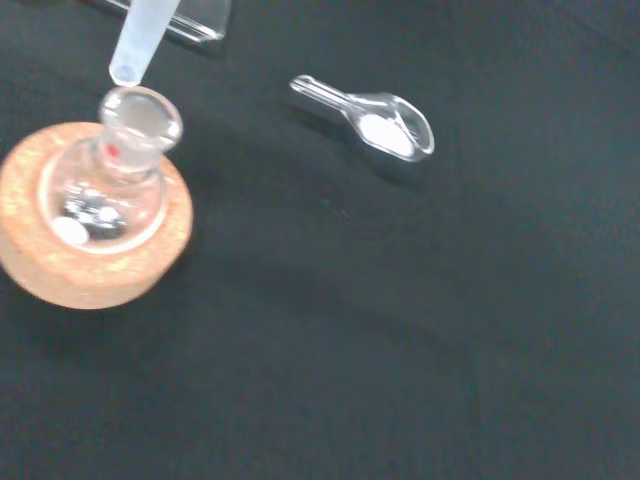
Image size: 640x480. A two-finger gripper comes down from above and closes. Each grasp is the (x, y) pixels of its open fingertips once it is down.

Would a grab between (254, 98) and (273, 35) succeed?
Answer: No

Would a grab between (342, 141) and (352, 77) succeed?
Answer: Yes

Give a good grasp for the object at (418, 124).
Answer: [[359, 137], [366, 92]]

